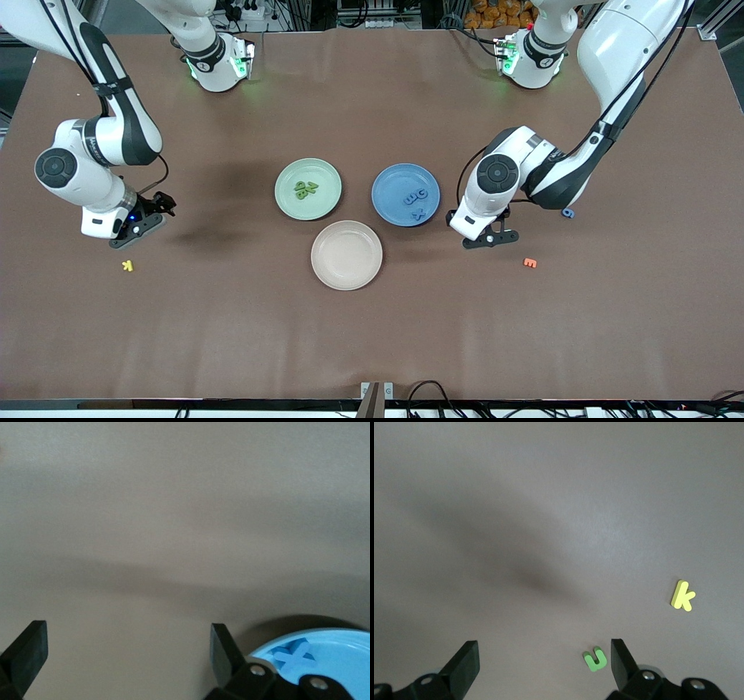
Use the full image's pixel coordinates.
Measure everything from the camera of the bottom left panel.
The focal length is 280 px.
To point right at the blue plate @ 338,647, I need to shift one hundred seventy-five millimetres to the right and forty-four millimetres down.
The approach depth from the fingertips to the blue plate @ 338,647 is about seventy millimetres.
